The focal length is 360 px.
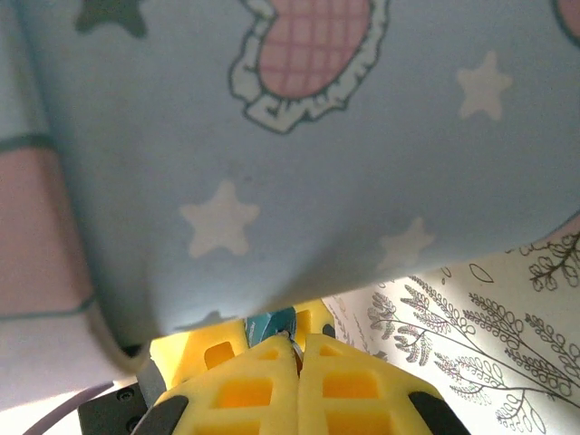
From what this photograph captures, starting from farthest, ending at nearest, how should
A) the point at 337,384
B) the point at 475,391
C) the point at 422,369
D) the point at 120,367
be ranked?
1. the point at 422,369
2. the point at 475,391
3. the point at 337,384
4. the point at 120,367

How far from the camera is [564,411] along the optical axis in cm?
6.8

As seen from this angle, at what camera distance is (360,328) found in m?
0.174

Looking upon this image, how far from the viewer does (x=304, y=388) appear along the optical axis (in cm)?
6.5

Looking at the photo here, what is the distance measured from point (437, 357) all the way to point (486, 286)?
4.0 cm

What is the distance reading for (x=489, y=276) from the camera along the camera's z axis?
3.09 inches

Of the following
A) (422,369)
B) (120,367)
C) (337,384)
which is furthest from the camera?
(422,369)

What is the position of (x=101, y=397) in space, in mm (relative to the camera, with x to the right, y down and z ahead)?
(-75, 71, 138)

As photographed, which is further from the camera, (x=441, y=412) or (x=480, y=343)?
(x=480, y=343)

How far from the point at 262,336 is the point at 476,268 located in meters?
0.057

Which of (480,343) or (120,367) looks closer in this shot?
(120,367)

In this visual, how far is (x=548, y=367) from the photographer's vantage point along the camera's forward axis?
69mm

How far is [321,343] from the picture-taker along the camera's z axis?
84 mm

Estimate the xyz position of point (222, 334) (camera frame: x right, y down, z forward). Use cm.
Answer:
(-1.9, 3.2, 9.6)

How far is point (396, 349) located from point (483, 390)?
0.160ft

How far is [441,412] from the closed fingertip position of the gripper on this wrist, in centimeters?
4.3

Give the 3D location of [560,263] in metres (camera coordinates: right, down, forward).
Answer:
(0.047, 0.008, 0.061)

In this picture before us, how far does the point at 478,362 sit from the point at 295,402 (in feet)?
0.182

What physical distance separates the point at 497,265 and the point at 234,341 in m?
0.068

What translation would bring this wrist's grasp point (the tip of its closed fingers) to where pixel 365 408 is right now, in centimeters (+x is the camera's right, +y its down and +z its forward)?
(1.1, -0.4, -3.4)

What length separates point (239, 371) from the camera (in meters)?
0.072

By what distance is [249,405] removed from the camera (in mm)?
70

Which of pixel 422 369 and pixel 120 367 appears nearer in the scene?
pixel 120 367

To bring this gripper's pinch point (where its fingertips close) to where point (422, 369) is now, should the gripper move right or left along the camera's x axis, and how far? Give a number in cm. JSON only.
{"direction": "right", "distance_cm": 4.4}

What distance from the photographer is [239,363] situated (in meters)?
0.075
